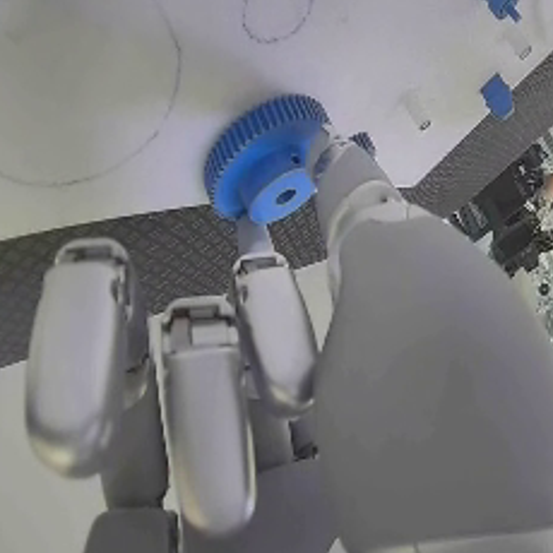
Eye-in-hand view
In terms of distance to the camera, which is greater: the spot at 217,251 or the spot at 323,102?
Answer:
spot at 217,251
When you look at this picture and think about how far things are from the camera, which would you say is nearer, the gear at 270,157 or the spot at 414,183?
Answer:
gear at 270,157
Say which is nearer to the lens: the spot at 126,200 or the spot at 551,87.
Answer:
spot at 126,200
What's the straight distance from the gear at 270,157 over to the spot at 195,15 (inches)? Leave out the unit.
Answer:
2.3
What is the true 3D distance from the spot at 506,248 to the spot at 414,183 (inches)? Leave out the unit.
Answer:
74.7
